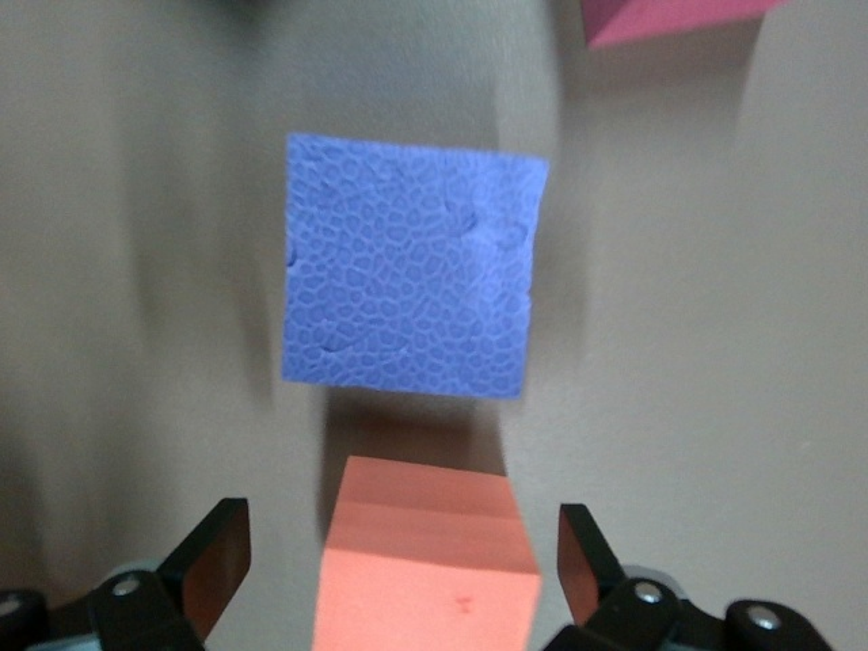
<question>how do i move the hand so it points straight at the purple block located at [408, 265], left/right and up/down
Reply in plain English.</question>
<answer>0.3 centimeters right and 8.1 centimeters up to line up with the purple block located at [408, 265].</answer>
